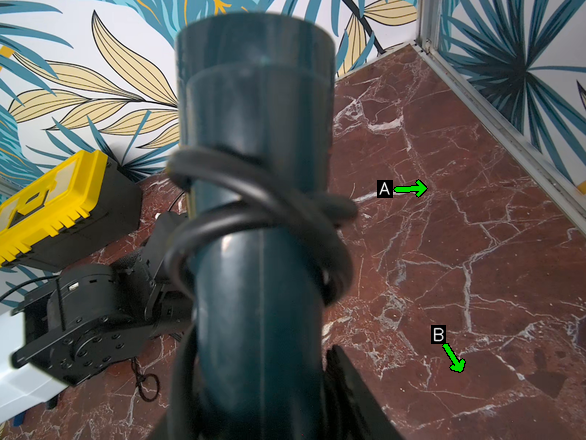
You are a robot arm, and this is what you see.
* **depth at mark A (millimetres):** 429
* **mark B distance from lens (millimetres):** 318
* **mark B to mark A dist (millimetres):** 243
